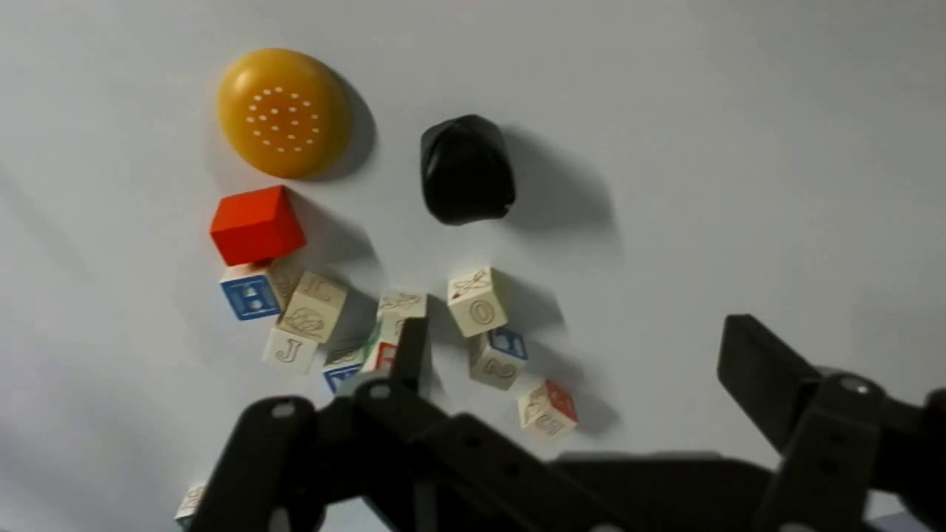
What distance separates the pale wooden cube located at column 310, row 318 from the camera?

33.8 centimetres

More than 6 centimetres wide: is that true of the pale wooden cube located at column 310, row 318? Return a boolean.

false

